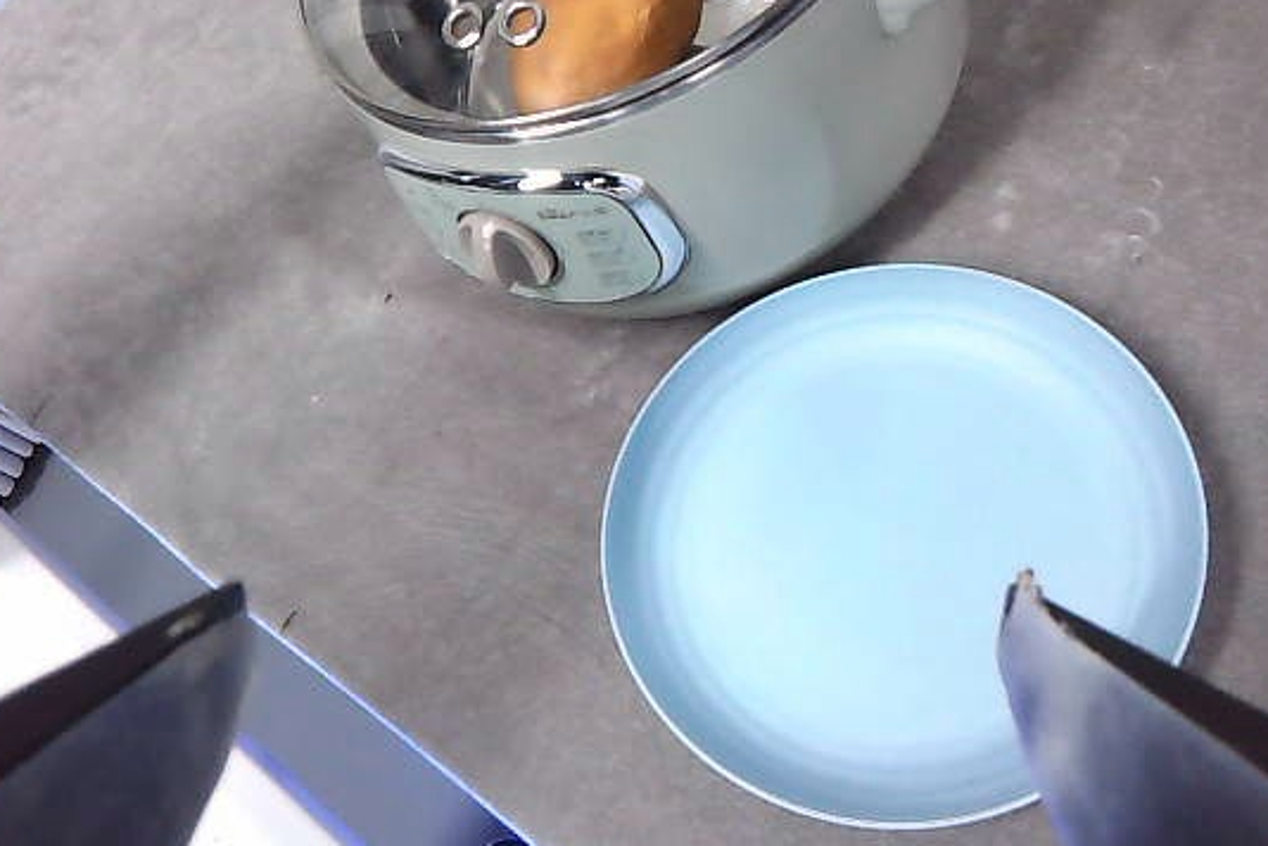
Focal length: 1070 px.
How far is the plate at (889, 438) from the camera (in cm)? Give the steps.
Physical span ≈ 19.9 cm
Opposite edges: (687, 743), (1109, 335)
Span in pixels = √((1109 − 687)² + (743 − 335)²) = 587 px
Depth = focal length × physical span / span in pixels = 1070 × 19.9 / 587 = 36.3 cm
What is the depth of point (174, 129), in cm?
63.7
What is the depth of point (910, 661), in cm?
35.9
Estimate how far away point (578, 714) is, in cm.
39.6
